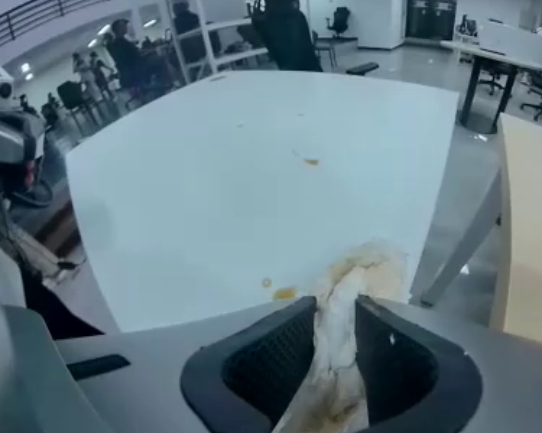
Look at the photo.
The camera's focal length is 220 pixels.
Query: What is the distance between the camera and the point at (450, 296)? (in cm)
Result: 74.0 centimeters or so.
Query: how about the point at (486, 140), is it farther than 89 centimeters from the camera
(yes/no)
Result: yes
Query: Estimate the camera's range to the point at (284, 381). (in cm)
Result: The camera is 8.0 centimeters from the point at (284, 381).
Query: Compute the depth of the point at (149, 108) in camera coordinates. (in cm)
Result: The camera is 58.3 centimeters from the point at (149, 108).
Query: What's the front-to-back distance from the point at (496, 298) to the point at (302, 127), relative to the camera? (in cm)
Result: It's 18.8 centimeters deeper.
